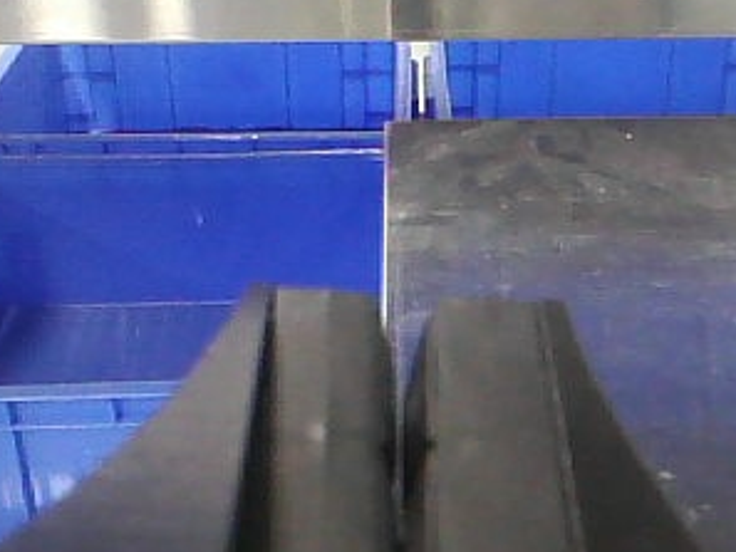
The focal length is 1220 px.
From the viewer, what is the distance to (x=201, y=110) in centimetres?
146.2

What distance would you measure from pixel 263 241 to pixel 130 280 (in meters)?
0.139

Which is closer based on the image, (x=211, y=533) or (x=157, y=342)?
(x=211, y=533)

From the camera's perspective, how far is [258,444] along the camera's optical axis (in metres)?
0.094

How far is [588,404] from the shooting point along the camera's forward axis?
0.324 ft

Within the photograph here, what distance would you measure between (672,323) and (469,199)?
0.119 meters

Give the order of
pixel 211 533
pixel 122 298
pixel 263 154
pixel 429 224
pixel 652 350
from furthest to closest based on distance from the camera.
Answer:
pixel 122 298
pixel 263 154
pixel 429 224
pixel 652 350
pixel 211 533

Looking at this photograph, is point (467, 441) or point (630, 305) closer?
point (467, 441)

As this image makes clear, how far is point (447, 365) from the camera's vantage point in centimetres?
10.2

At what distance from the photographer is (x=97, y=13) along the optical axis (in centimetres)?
59.4

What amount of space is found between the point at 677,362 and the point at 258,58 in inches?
40.69

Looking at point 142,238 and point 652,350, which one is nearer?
point 652,350

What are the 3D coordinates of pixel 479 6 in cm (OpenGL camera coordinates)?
(5.5, 13.2, -58.8)

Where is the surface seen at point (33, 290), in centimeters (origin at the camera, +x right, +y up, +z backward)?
(-32.5, -1.3, -120.2)

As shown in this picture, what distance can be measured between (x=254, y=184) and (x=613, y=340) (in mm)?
698

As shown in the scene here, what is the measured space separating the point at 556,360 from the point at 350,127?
138.5 centimetres

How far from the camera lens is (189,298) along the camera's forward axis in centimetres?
120.5

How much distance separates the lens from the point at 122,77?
4.728 feet

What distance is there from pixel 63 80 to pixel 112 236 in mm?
348

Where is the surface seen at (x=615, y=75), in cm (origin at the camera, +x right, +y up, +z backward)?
(26.3, 21.2, -127.9)

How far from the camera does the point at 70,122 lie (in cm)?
145.6

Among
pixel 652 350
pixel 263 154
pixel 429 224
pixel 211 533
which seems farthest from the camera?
pixel 263 154

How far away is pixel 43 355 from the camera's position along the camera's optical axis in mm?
1152
